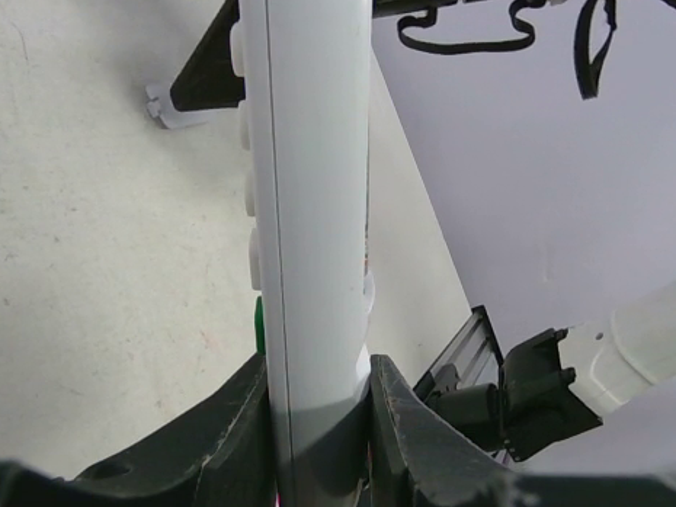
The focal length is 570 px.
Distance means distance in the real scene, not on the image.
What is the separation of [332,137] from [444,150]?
72.3cm

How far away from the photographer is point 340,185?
9.3cm

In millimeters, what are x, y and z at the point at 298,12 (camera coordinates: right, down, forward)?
(-6, -34, 83)

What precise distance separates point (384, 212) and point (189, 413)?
527mm

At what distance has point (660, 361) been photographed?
16.42 inches

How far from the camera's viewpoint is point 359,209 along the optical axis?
97 mm

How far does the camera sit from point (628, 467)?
2.489 ft

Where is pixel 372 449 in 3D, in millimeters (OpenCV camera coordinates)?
(7, 39, 110)

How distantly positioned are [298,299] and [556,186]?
706mm

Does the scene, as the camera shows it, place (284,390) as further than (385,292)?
No

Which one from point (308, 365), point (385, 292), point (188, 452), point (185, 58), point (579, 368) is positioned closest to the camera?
point (188, 452)

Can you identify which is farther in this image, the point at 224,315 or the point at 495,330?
the point at 495,330

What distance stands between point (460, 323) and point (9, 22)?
0.58m

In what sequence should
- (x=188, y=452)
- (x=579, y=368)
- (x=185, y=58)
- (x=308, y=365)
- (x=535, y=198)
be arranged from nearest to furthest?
(x=188, y=452) → (x=308, y=365) → (x=185, y=58) → (x=579, y=368) → (x=535, y=198)

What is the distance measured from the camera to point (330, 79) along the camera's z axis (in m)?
0.09

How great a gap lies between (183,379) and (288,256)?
21.6cm

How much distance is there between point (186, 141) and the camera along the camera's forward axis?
361mm

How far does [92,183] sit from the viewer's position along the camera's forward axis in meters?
0.28

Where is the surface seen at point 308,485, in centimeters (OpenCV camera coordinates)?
(-0.6, 4.7, 11.2)

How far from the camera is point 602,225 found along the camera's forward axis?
72.1 cm

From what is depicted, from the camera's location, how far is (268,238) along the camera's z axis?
0.312 feet

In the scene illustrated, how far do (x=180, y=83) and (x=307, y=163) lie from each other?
234 millimetres

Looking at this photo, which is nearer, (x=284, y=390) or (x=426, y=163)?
(x=284, y=390)
